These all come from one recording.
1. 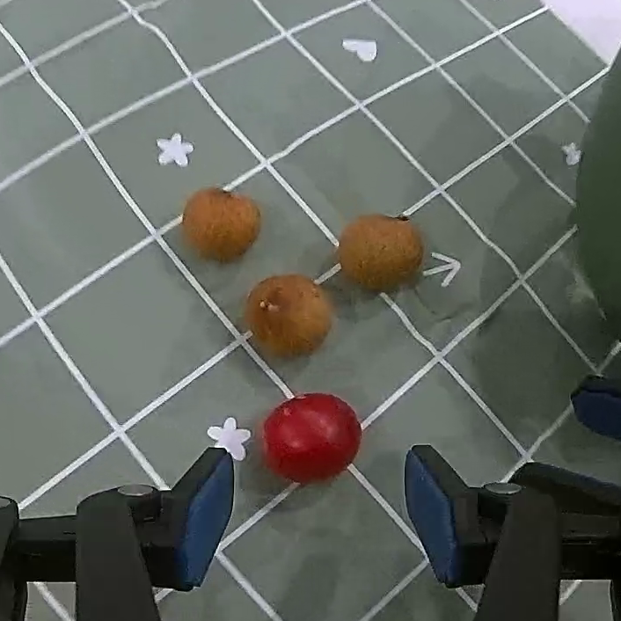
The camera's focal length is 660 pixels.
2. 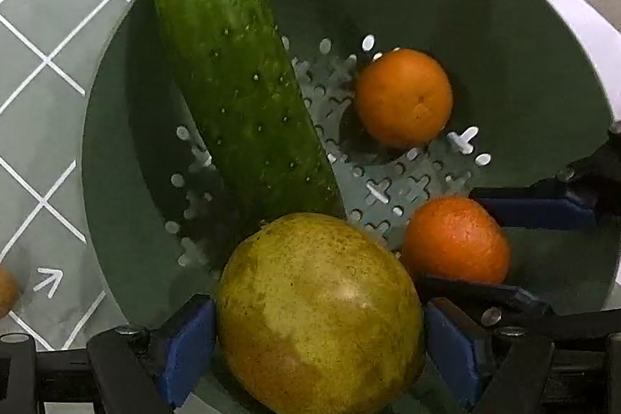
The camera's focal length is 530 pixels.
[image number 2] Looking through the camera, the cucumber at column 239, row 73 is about 15.4 cm away.
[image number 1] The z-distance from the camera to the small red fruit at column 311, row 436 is 18.6 cm.
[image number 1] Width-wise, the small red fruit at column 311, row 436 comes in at 3.1 cm.
